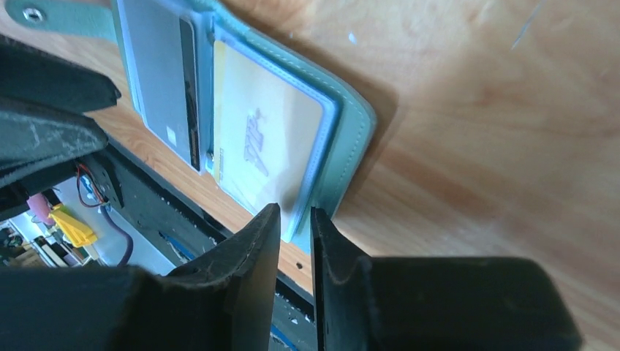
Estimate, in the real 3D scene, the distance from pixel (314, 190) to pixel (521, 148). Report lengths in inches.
About 3.0 inches, straight-line.
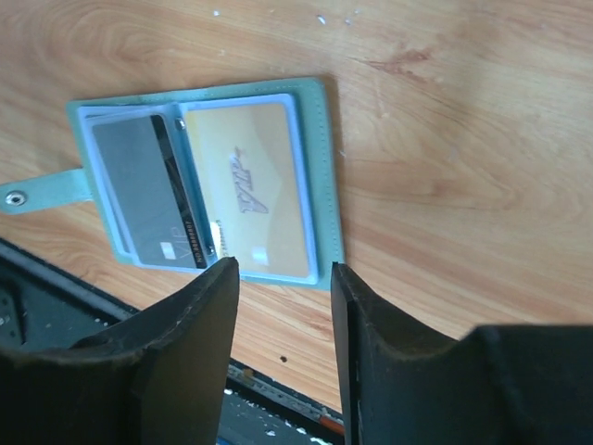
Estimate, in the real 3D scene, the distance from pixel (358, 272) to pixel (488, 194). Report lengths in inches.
About 2.8 inches, straight-line.
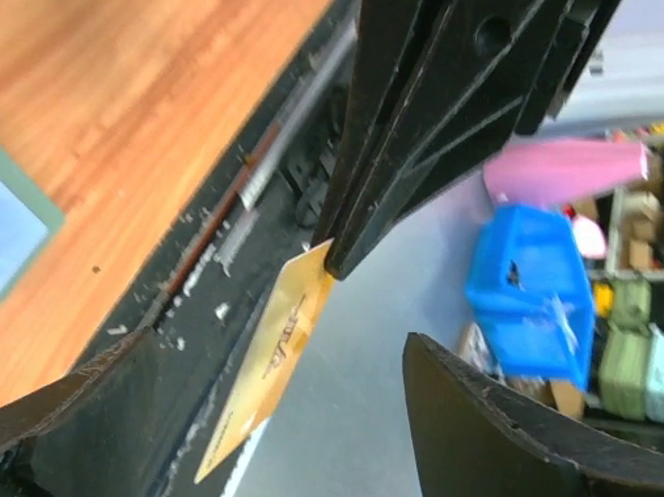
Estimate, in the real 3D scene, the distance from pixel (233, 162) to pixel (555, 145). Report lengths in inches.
About 21.5 inches, straight-line.
